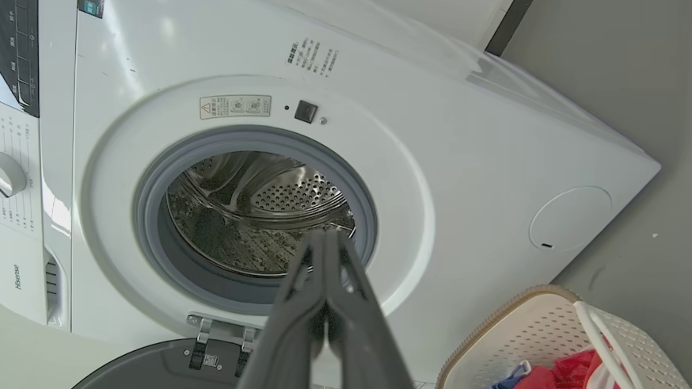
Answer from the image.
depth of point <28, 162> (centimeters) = 45.0
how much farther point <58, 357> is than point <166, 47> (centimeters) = 81.5
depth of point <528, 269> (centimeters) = 60.5
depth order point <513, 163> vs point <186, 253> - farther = point <186, 253>
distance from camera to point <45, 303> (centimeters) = 56.8
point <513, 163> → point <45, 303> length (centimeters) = 71.0
